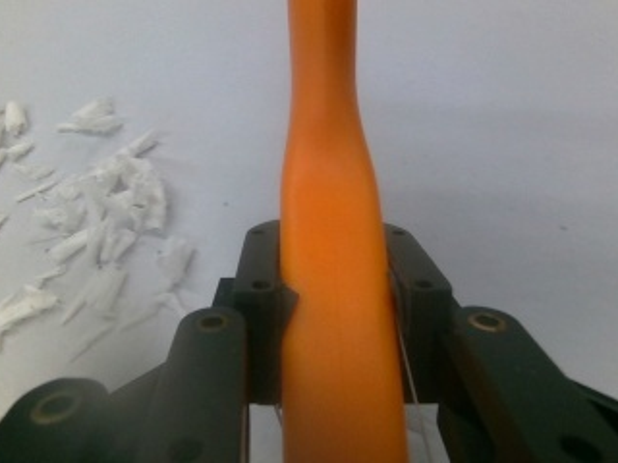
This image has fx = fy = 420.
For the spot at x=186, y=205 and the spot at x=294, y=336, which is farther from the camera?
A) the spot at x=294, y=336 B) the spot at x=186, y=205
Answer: B
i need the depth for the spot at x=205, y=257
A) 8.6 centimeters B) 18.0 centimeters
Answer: B
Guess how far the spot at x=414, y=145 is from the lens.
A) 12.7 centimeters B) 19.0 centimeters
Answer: B
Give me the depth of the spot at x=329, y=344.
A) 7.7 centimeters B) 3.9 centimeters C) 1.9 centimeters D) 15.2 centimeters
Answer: A
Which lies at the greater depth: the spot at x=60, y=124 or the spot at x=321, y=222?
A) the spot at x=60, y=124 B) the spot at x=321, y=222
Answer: A
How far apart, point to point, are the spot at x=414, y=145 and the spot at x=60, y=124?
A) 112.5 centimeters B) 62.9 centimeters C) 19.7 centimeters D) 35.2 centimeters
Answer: C
